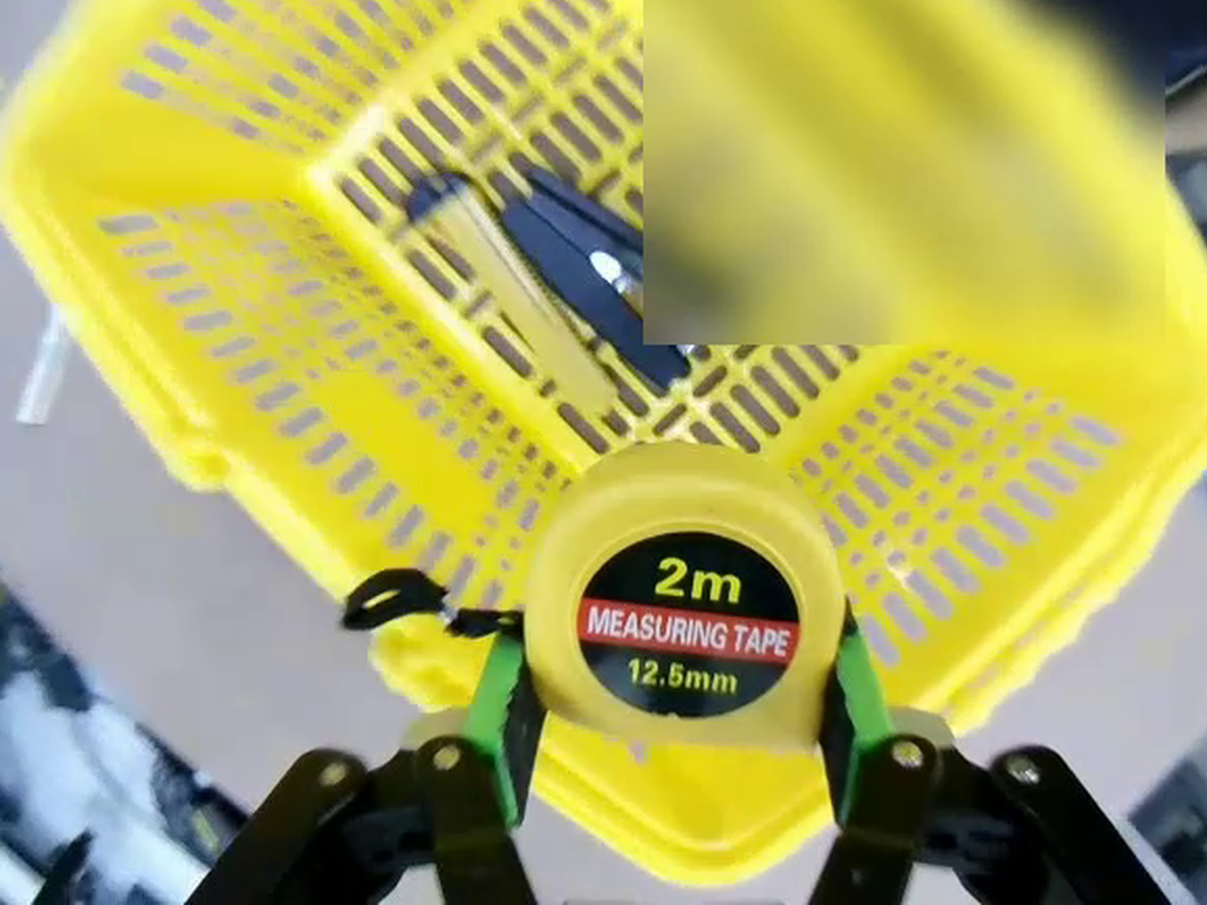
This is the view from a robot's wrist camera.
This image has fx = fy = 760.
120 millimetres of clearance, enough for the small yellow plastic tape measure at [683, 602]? Yes
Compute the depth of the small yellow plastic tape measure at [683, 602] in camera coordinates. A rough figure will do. Roughly 12 centimetres
